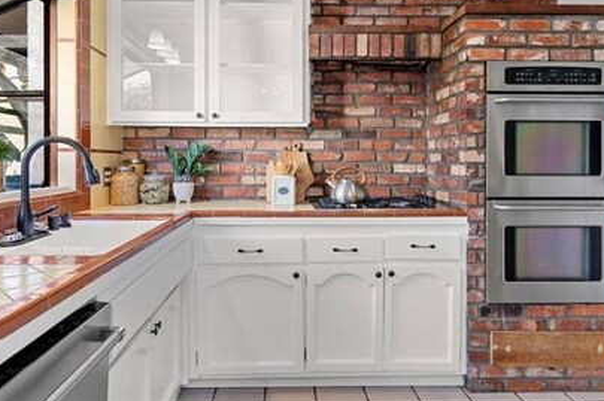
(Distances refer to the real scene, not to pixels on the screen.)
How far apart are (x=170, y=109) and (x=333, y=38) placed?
0.98 meters

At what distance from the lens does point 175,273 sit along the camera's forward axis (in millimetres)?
2038

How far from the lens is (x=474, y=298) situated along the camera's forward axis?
7.96 feet

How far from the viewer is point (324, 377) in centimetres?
246

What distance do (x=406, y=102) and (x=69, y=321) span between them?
92.8 inches

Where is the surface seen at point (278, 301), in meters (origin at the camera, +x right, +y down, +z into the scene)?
(-0.12, 0.48, 2.39)

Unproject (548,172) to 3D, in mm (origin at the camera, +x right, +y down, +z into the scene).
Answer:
(1180, -142, 2364)

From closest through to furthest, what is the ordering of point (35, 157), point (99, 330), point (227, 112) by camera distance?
1. point (99, 330)
2. point (35, 157)
3. point (227, 112)

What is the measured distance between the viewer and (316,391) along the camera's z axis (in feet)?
8.03

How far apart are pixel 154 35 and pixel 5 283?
1.91 m

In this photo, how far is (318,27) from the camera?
259 cm

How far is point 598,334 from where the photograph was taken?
247cm

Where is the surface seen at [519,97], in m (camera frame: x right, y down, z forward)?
(1.03, -0.49, 2.30)

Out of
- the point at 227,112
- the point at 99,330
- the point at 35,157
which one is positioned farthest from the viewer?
the point at 227,112

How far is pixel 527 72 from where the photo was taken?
2.30 m

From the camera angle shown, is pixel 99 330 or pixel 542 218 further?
pixel 542 218

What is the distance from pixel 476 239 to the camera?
238 cm

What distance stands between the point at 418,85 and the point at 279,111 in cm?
91

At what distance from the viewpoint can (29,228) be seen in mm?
1668

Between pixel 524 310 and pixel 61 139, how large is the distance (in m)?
2.21

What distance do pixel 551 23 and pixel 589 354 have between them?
1.62 meters

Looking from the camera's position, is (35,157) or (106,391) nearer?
(106,391)
